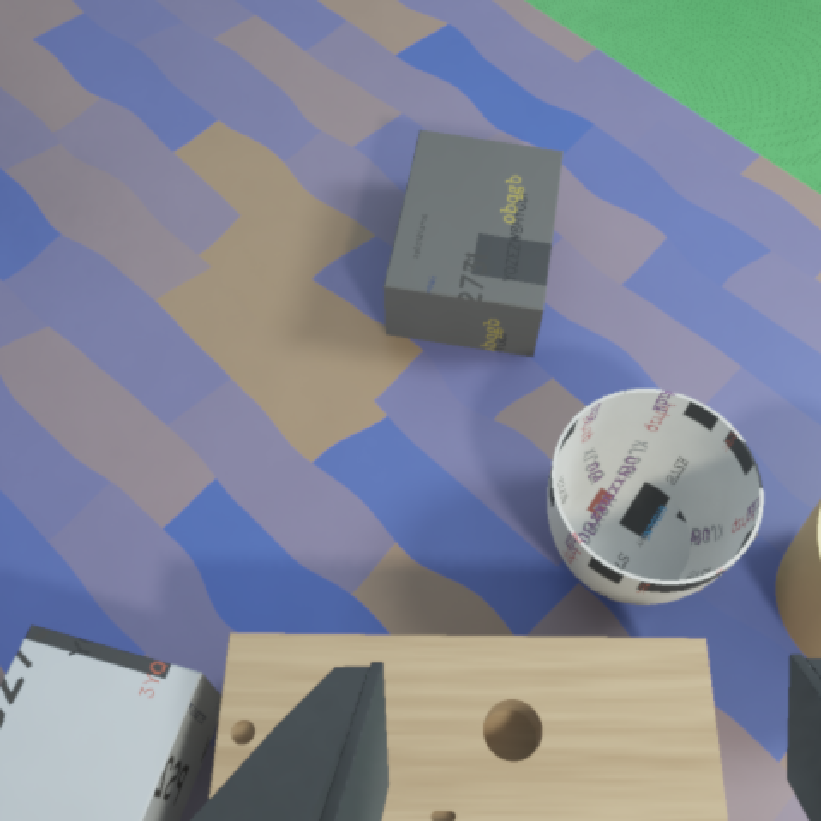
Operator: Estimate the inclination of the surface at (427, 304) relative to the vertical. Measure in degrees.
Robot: 0
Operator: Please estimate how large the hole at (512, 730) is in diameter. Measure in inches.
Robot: 0.9
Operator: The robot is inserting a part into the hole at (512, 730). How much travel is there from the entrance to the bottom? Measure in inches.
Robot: 0.8
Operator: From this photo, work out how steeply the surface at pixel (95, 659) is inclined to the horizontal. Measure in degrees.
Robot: 0
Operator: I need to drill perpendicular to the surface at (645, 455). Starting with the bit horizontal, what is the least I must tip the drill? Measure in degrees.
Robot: 19
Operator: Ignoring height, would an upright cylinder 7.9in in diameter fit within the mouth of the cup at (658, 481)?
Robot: no
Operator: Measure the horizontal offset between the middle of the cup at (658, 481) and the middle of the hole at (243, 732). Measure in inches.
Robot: 7.9
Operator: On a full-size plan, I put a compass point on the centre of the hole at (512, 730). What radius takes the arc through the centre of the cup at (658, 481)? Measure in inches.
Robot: 5.0
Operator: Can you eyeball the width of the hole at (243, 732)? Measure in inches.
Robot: 0.4
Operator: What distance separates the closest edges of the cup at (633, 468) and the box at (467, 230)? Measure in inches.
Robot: 2.7
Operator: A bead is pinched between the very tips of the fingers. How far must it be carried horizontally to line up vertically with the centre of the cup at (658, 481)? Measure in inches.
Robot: 6.6
